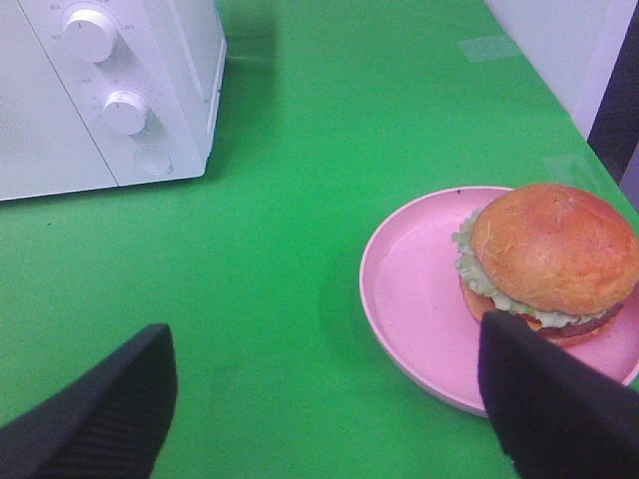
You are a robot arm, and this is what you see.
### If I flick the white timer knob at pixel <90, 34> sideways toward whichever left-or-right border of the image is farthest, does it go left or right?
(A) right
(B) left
A

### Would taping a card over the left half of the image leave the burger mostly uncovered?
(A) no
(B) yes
B

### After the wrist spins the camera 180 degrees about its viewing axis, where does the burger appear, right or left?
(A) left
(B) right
A

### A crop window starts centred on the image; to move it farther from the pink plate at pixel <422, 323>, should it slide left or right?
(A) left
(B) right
A

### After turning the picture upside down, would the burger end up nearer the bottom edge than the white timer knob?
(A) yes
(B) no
B

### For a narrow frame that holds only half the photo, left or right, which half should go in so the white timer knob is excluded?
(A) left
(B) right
B

